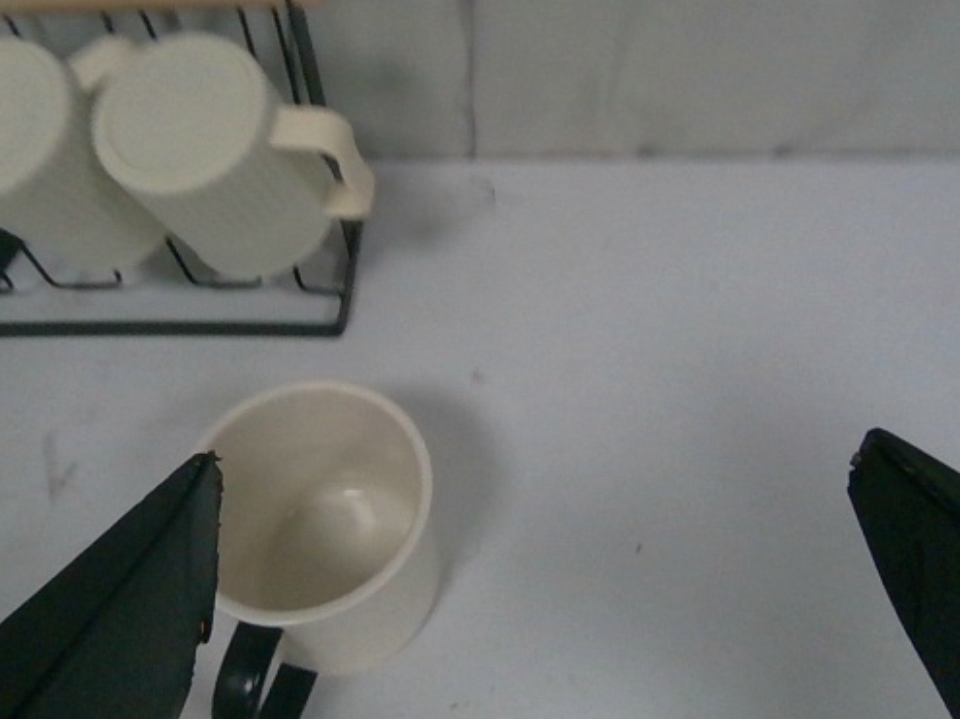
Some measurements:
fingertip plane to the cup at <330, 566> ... 160 mm
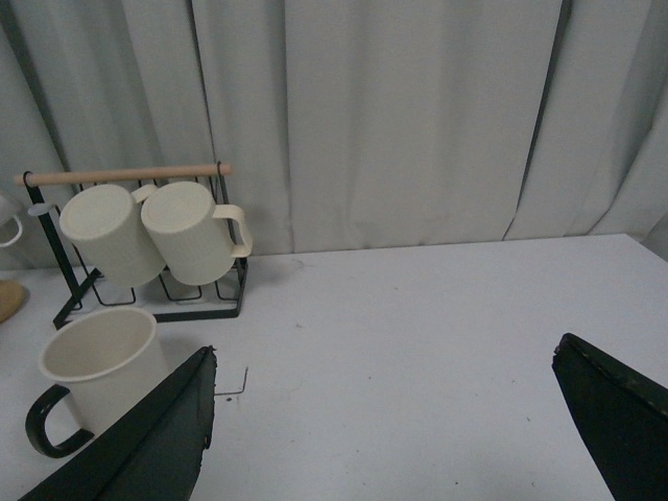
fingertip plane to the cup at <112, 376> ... 162 mm
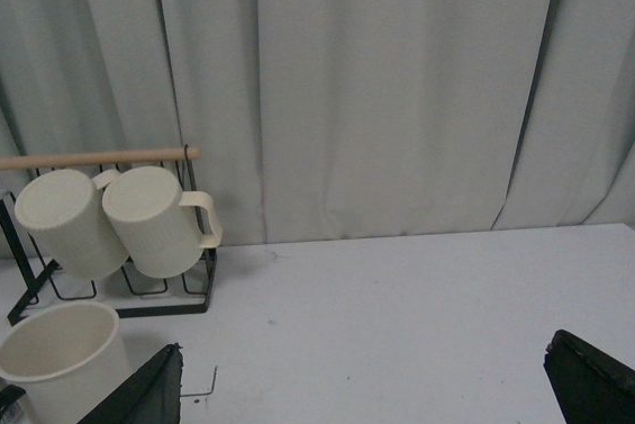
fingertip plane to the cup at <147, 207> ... 311 mm
